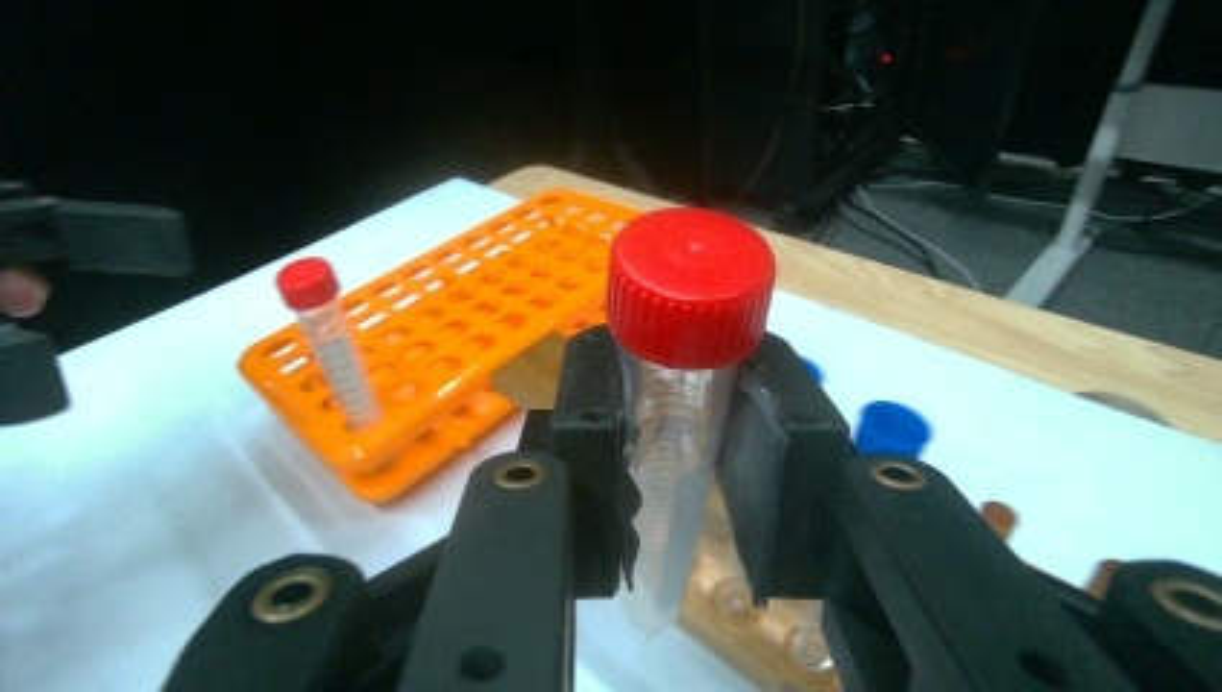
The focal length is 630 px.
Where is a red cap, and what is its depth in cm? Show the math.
Pixel: (693, 266)
Edges: (609, 288), (770, 288)
Apparent size = 770 - 609 = 161 px
Actual size ~ 1.7 cm
Distance = focal length * actual size / apparent size = 630 * 1.7 / 161 = 6.7 cm
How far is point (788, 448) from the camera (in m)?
0.069
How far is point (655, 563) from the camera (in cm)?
10.6
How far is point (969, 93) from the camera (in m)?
1.506
